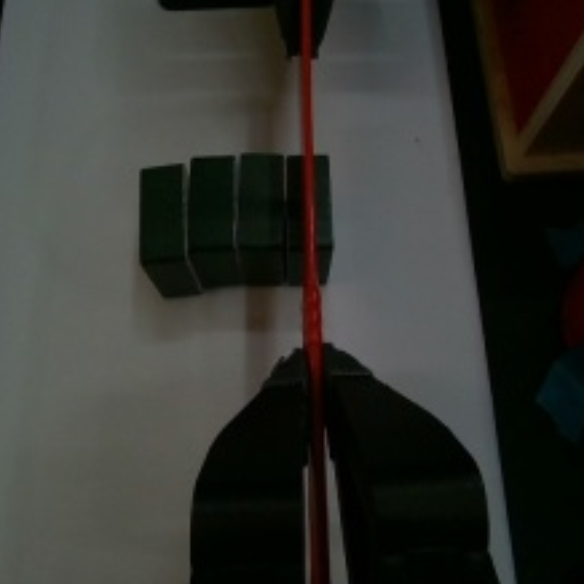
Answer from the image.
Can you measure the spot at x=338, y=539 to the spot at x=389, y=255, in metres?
0.113 m
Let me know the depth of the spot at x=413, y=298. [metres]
0.223 m
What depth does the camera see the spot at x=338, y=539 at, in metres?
0.191 m
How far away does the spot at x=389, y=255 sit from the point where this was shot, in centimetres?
22.9 cm
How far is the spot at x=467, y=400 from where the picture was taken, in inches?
8.2 in
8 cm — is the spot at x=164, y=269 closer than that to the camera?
nope
